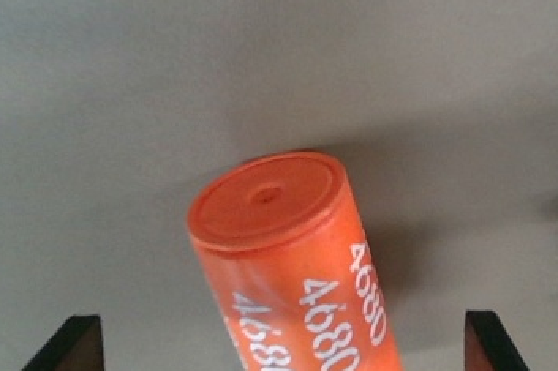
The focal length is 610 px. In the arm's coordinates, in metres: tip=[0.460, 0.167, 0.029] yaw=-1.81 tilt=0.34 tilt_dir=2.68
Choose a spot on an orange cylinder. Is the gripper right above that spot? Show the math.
Orange cylinder: at (299, 300)
Where the gripper would land: (287, 326)
Gap right in the image ≈ 0.004 m
Gap up in the image ≈ 0.012 m
Image right, in the arm's axes = (cos(yaw), sin(yaw)) = (cos(-1.81), sin(-1.81)) = (-0.237, -0.972)
Image up, in the arm's axes = (-sin(yaw), cos(yaw)) = (0.972, -0.237)
Move = gap right × image right + gap up × image up = 0.004 × (-0.237, -0.972) + 0.012 × (0.972, -0.237) = (0.011, -0.007) m
Target = tip + move = (0.460, 0.167) + (0.011, -0.007) = (0.471, 0.160) m
Distance to move = √(0.011² + (-0.007)²) = 0.013 m
Lined up (within 0.02 m)? 0.013 < 0.02, so yes
